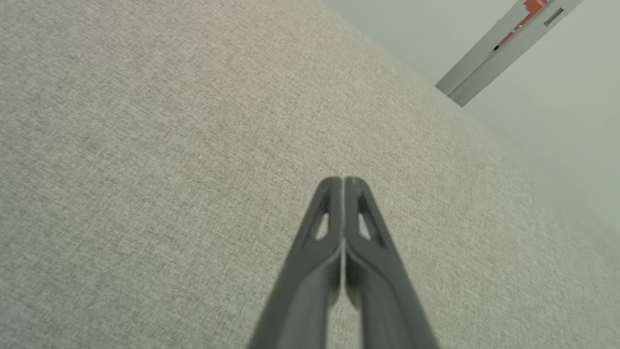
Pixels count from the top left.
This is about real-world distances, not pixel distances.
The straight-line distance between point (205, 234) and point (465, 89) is 70.6 cm.
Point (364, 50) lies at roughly 39.1 cm from the camera.
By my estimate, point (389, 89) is 36.2 cm from the camera.
